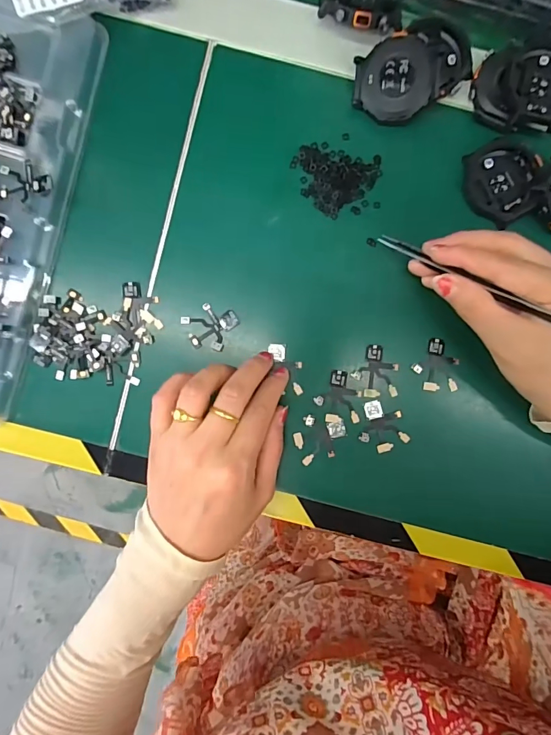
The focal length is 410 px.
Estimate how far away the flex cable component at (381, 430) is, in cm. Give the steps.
Endpoints: (379, 400), (379, 454)
Physical size ~ 3.6 cm
Apparent size = 454 - 400 = 54 px
Depth = focal length * physical size / apparent size = 410 * 3.6 / 54 = 27.3 cm
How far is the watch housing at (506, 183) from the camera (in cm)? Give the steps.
Endpoints: (502, 138), (502, 229)
Physical size ~ 6.1 cm
Apparent size = 229 - 138 = 91 px
Depth = focal length * physical size / apparent size = 410 * 6.1 / 91 = 27.5 cm
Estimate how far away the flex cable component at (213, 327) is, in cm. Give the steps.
Endpoints: (180, 323), (239, 323)
Physical size ~ 4.0 cm
Apparent size = 239 - 180 = 59 px
Depth = focal length * physical size / apparent size = 410 * 4.0 / 59 = 27.8 cm
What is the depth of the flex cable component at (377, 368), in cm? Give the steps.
Endpoints: (375, 344), (375, 398)
Physical size ~ 3.6 cm
Apparent size = 398 - 344 = 54 px
Depth = focal length * physical size / apparent size = 410 * 3.6 / 54 = 27.3 cm
